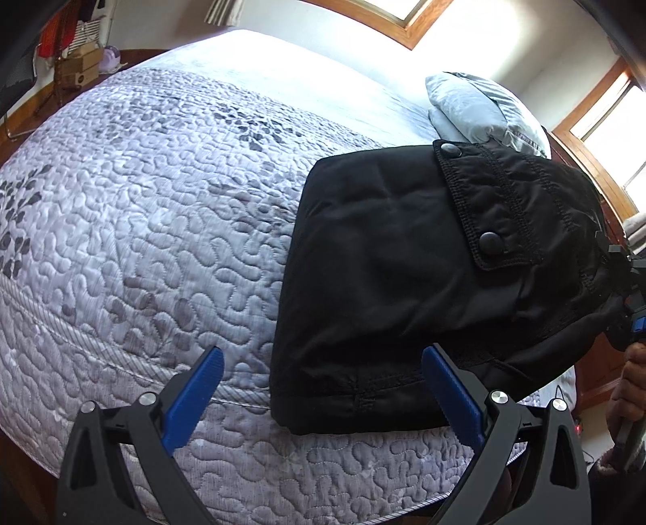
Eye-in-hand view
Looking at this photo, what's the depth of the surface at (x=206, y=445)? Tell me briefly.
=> Around 155 mm.
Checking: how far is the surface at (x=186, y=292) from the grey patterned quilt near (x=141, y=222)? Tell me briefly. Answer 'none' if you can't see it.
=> About 101 mm.
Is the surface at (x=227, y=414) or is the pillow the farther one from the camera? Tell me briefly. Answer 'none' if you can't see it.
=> That would be the pillow.
